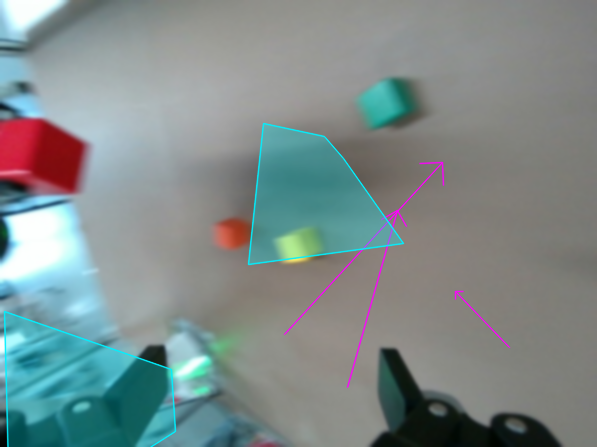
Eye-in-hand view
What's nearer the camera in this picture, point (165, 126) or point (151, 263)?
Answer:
point (165, 126)
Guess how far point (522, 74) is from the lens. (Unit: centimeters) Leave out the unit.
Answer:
40.3
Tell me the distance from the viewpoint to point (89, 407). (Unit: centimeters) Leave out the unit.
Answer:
10.6
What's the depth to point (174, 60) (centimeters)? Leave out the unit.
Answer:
77.1
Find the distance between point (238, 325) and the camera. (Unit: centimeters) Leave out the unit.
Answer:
93.5
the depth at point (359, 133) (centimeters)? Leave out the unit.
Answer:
55.1
